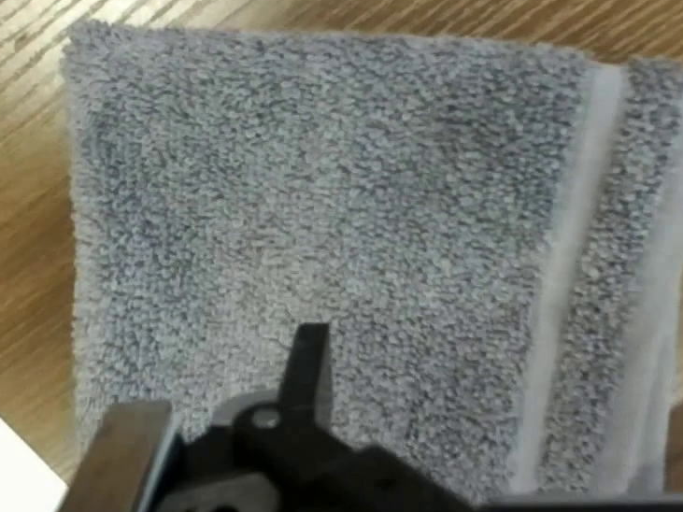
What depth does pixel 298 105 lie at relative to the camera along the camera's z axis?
0.202 m

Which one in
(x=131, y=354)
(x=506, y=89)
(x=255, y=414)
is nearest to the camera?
(x=255, y=414)

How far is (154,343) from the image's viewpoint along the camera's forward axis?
0.221m

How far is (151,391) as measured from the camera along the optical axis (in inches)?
8.76

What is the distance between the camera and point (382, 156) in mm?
202

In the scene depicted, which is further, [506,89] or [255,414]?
[506,89]

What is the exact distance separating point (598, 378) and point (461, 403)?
0.043 meters

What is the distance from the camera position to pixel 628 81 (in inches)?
7.53

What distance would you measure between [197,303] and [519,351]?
100 millimetres

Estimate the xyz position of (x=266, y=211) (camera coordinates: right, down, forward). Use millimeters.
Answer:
(-22, -13, 209)

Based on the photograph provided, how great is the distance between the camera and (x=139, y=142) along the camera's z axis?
0.211 meters

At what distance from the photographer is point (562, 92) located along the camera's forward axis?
0.628 ft

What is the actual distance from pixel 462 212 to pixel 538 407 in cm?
6.6

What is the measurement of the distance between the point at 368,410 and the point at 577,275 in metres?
0.077

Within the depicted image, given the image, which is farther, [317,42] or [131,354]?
[131,354]

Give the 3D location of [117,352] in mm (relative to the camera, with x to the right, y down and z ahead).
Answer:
(-70, 31, 223)

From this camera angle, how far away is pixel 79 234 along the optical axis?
21.9 cm

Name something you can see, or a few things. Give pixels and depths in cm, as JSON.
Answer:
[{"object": "towel", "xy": [367, 213], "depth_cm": 20.5}]
